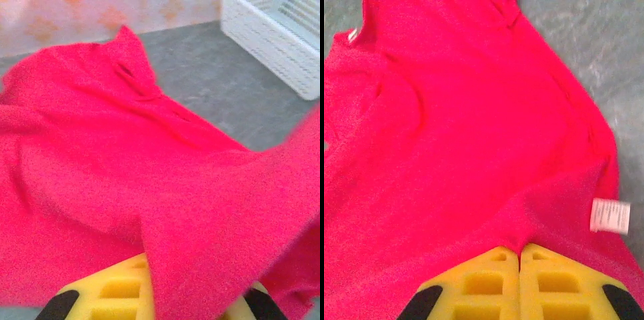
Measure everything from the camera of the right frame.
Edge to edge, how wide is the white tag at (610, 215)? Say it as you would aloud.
forty-one millimetres
